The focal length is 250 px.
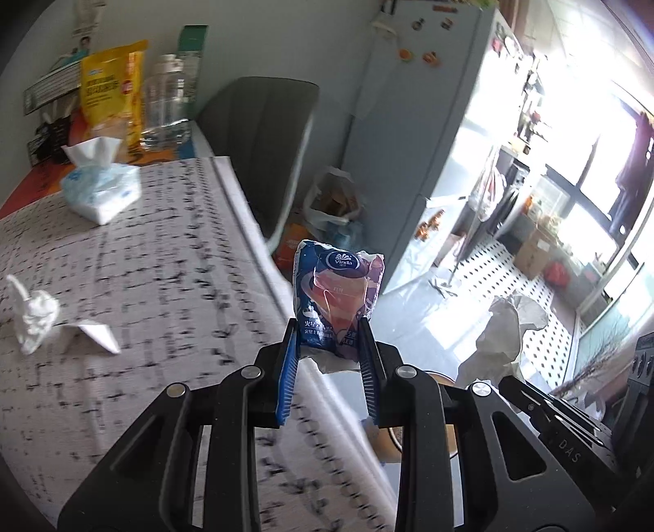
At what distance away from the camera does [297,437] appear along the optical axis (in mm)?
146

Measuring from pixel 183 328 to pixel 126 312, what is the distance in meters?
0.065

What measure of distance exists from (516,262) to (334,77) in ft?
7.557

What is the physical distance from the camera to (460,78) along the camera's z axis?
612 millimetres

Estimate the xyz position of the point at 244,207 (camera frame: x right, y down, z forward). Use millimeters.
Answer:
(-121, -82, 353)

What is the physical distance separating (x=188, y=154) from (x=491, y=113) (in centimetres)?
112.2

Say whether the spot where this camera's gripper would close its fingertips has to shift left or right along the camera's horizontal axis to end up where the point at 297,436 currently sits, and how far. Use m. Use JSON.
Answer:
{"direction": "left", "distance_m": 0.020}

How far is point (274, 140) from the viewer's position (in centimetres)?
69.2

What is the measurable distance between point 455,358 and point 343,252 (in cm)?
124.8

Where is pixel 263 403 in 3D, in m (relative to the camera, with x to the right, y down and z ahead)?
(-0.019, 0.042, 0.066)

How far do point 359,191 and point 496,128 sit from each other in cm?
79.0

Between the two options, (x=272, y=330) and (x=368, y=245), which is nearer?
(x=272, y=330)

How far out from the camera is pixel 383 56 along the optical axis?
802 mm

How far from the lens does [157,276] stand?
0.215 meters

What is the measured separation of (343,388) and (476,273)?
4.648ft

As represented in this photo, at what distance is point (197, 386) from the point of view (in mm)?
154

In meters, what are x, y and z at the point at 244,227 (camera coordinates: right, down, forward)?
(-0.104, -0.044, 0.305)

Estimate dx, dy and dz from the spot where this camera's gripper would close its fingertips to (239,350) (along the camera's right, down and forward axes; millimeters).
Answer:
(-70, 37, 57)

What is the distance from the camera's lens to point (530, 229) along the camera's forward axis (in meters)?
2.098

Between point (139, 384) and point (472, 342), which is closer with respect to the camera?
point (139, 384)

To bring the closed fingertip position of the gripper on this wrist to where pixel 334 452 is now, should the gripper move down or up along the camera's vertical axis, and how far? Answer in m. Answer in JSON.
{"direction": "down", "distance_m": 0.101}

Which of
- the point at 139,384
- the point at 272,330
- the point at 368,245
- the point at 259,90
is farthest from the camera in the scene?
the point at 368,245

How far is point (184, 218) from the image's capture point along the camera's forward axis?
290 millimetres

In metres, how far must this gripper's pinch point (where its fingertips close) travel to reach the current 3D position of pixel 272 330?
0.095

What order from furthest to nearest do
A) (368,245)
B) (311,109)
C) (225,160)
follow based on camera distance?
(368,245) → (311,109) → (225,160)

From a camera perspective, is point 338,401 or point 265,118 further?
point 265,118

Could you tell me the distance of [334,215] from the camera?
1104mm
